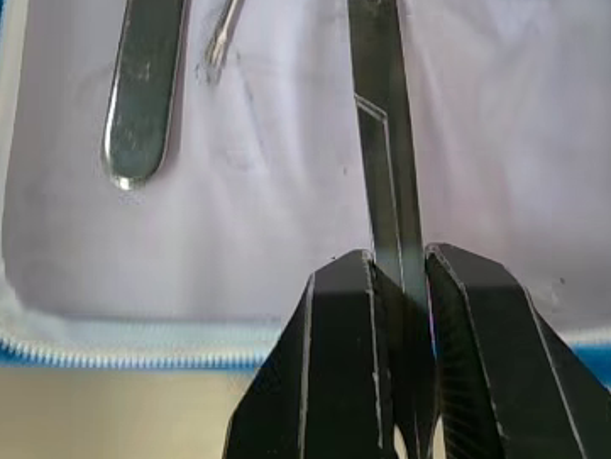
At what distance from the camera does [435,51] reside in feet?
0.424

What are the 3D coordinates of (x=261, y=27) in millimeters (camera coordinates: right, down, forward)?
(-8, -39, 127)

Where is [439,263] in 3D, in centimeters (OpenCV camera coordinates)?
(1.8, 0.5, 8.9)

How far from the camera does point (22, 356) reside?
12.1cm

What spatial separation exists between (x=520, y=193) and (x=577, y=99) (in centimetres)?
2.4

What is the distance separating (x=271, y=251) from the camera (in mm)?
126

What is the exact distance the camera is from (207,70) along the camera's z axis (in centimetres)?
12.7

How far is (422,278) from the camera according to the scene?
3.96 inches

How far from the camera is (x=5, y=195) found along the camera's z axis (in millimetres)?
121

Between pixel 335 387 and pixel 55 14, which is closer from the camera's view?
pixel 335 387

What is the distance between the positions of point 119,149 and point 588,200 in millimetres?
94

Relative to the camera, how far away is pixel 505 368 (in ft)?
0.215

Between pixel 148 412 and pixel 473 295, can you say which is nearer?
pixel 473 295

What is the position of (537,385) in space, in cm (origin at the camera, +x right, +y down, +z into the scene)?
(2.3, 1.5, 6.4)

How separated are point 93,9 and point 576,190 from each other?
3.98 inches

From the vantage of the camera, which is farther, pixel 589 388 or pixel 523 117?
pixel 523 117

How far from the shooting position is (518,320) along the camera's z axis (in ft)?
0.236

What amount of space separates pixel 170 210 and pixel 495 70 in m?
0.069

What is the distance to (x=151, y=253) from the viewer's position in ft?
0.408

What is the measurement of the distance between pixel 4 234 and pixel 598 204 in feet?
0.379
